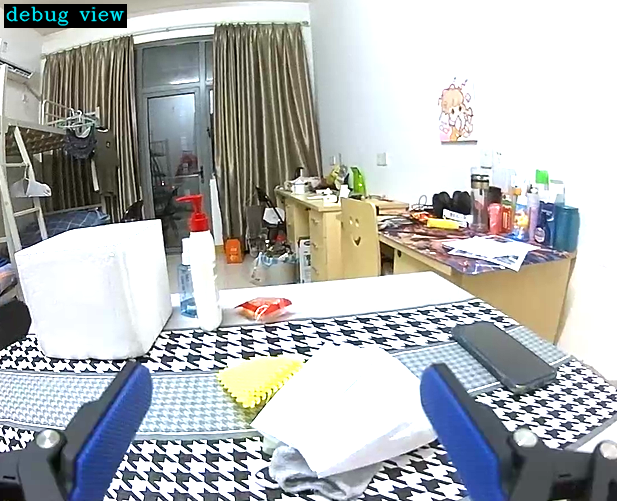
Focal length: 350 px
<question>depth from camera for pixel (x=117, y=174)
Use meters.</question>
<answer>3.45</answer>
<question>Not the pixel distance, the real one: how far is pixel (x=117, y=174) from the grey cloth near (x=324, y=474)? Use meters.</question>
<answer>4.03</answer>
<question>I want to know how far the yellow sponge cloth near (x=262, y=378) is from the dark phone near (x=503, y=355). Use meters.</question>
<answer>0.30</answer>
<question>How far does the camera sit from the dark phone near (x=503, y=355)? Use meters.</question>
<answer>0.37</answer>
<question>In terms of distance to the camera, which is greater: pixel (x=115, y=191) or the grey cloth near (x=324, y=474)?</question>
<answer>pixel (x=115, y=191)</answer>
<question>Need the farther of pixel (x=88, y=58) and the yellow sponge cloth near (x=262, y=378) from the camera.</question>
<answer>pixel (x=88, y=58)</answer>
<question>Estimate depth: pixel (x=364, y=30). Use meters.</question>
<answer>2.34</answer>
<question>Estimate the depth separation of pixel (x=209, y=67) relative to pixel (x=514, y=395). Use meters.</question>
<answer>3.33</answer>
